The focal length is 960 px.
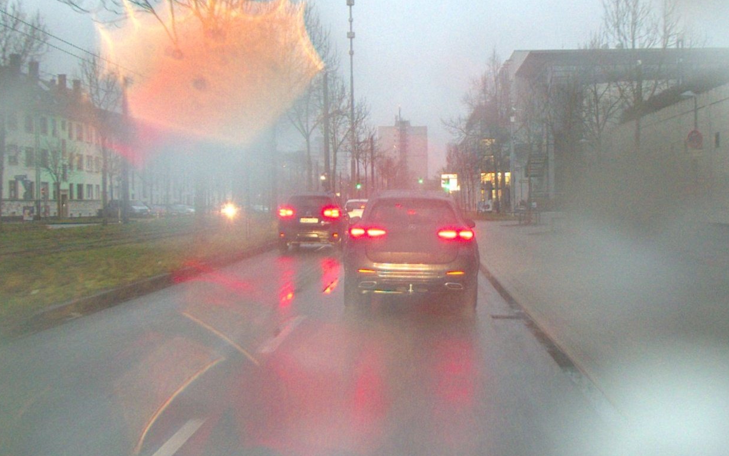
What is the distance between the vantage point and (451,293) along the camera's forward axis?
12.3 m

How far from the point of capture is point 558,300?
14047mm

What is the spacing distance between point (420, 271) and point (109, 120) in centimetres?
4338

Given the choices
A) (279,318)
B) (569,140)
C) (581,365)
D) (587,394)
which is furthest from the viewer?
(569,140)

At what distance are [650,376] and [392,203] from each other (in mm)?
5133

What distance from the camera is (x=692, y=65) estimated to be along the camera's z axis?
3051cm

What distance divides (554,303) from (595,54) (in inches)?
519

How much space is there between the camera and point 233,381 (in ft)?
26.7

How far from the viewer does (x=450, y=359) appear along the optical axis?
1226 centimetres

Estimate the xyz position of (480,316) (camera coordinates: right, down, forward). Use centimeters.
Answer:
(149, 108, 1227)

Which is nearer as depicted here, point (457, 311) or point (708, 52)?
point (457, 311)

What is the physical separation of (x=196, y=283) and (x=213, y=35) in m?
8.90

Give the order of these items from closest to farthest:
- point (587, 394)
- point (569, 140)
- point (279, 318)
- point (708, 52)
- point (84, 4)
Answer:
point (587, 394) < point (279, 318) < point (84, 4) < point (708, 52) < point (569, 140)

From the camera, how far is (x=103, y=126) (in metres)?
52.5

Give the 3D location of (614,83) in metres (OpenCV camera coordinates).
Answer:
(6.83, -3.75, 25.66)

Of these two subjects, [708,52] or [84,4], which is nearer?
[84,4]

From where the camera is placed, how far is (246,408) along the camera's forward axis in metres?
7.15

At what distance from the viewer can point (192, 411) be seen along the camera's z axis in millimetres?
7093

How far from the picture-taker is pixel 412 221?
40.7ft

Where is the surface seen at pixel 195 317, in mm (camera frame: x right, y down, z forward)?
(-2174, 1094, 12614)

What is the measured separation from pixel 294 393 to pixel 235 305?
630cm

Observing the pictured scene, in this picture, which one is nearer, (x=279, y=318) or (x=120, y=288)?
(x=279, y=318)

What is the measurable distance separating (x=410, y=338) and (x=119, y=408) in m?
5.67
